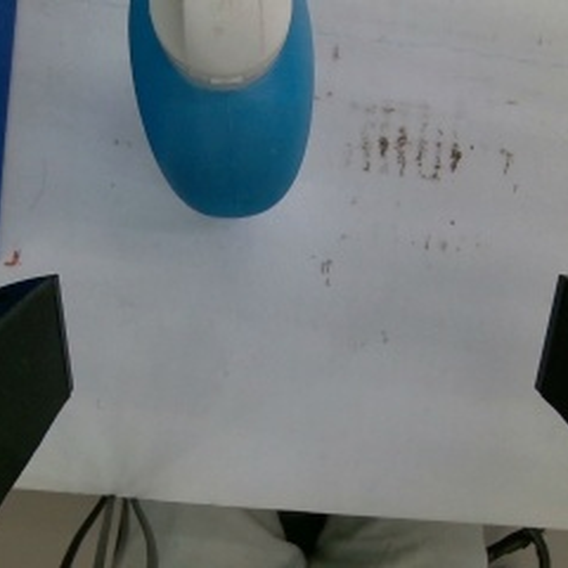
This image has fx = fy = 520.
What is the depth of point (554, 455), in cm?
34.6
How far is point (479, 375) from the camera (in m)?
0.34
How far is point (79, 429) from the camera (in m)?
0.32
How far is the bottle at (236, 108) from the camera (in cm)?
14.6
